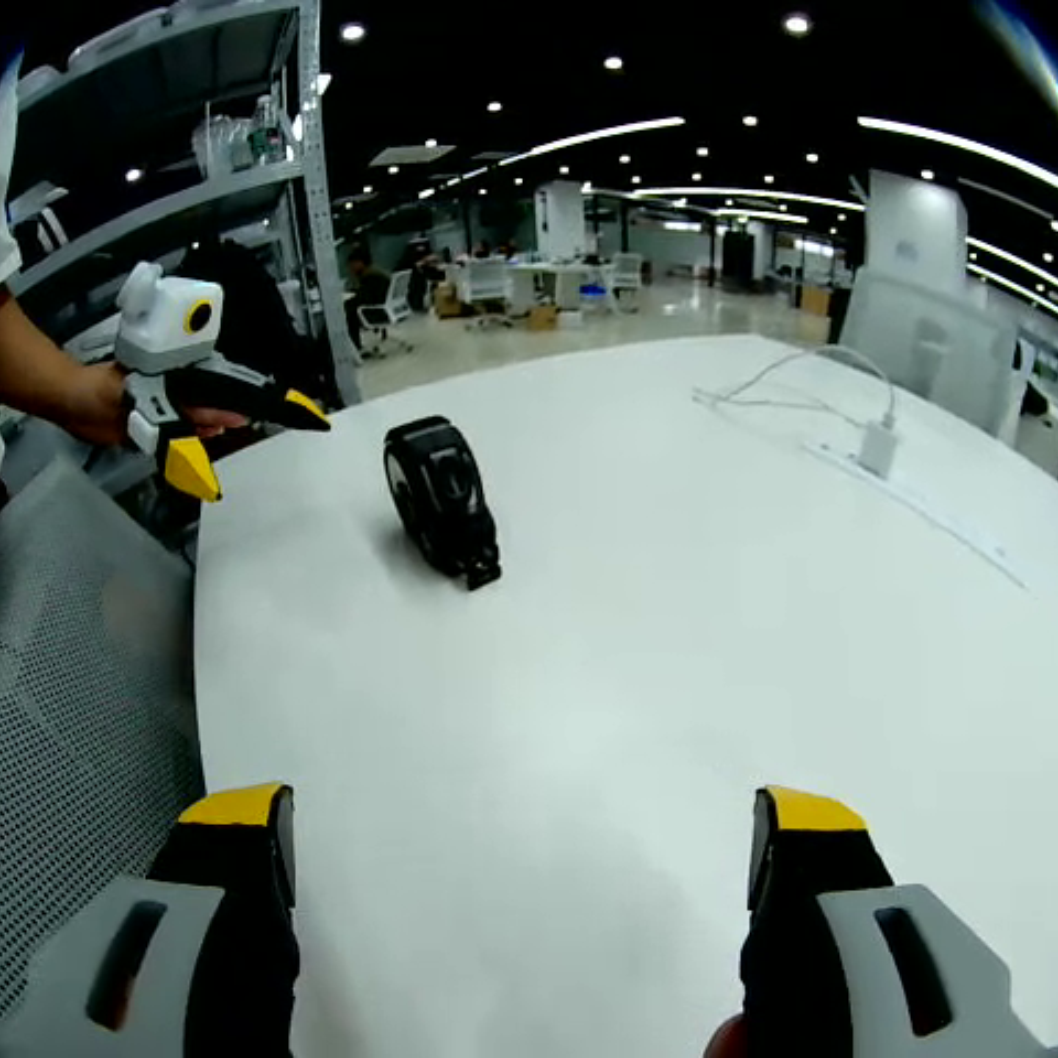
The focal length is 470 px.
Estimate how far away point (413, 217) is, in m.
4.37
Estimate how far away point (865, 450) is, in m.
0.38
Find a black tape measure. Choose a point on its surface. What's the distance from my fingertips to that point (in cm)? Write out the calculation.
Where the fingertips would meet: pixel (535, 772), depth ≈ 12.5 cm
Black tape measure: pixel (433, 472), depth ≈ 26.2 cm
Ahead = object depth - fingertip depth = 26.2 - 12.5 = 13.7 cm
Right of the fingertips ≈ -5.5 cm
Down from the fingertips ≈ -11.2 cm
Straight-line distance = √(ahead² + right² + down²) = √(13.7² + (-5.5)² + (-11.2)²) = 18.5 cm
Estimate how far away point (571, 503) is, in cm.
33.6
